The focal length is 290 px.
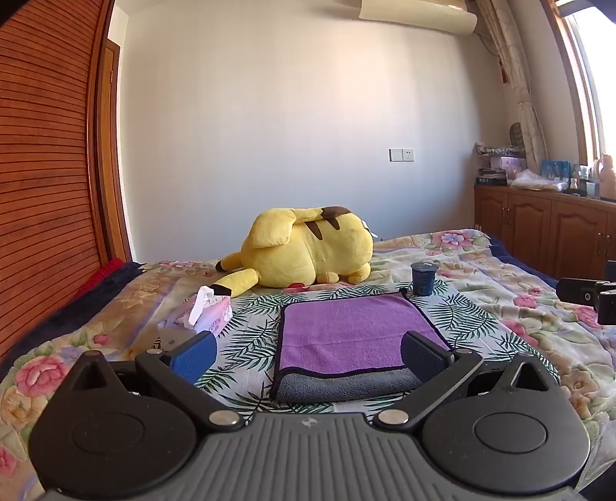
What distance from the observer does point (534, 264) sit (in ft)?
4.01

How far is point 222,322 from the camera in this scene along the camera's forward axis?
52.7 cm

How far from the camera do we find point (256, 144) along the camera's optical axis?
1606 millimetres

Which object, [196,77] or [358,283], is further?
[196,77]

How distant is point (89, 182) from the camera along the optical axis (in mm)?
693

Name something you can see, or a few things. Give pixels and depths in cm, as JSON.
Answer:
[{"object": "leaf-print cloth", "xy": [454, 312], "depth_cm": 53.1}, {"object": "yellow plush toy", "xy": [308, 247], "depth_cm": 78.2}, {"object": "purple towel", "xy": [352, 331], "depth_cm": 49.4}, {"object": "tissue box", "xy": [204, 314], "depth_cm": 47.9}, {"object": "dark blue cup", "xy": [423, 278], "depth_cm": 60.7}]

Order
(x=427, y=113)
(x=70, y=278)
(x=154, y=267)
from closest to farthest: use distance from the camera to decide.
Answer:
1. (x=70, y=278)
2. (x=154, y=267)
3. (x=427, y=113)

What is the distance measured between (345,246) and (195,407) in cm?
73.3

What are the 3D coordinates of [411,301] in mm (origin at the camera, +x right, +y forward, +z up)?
(215, 586, -73)

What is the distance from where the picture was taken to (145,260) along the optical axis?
1766mm

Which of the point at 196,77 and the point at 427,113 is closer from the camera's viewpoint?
the point at 196,77

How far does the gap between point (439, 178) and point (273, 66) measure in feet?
4.25

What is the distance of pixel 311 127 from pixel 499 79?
1575 mm

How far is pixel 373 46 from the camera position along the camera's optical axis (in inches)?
56.67

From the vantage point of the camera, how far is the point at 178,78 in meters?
1.42

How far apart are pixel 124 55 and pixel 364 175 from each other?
6.487ft

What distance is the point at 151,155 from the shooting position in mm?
1562

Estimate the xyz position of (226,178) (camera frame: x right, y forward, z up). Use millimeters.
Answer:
(-521, 1654, 546)
